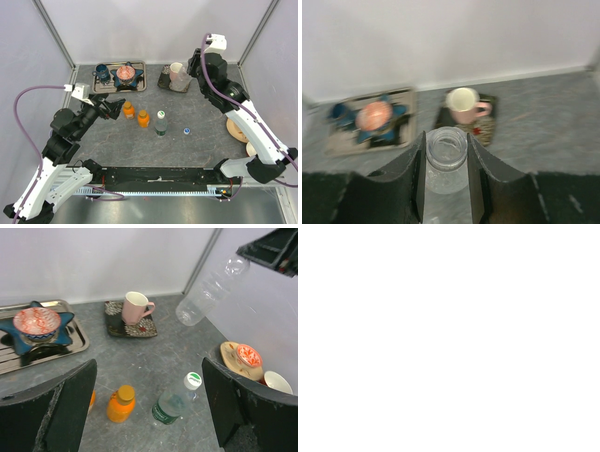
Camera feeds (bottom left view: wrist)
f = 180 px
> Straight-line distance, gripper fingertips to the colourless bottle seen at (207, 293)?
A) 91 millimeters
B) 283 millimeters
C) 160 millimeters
B) 283 millimeters
